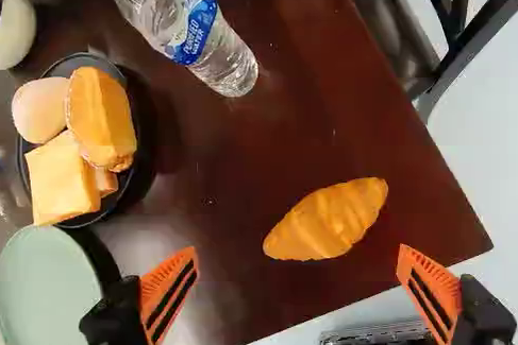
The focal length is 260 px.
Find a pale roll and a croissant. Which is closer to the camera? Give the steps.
Pale roll: at (40, 108), depth ≈ 34.6 cm
Croissant: at (327, 221), depth ≈ 24.4 cm
Comparison: 24.4 < 34.6
Closer to the camera: croissant
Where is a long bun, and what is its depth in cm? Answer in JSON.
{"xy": [101, 116], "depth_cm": 31.1}
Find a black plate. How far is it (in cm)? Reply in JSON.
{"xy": [81, 219], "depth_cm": 36.7}
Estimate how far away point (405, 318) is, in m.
0.963
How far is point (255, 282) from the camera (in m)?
0.311
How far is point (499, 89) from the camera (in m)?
0.849
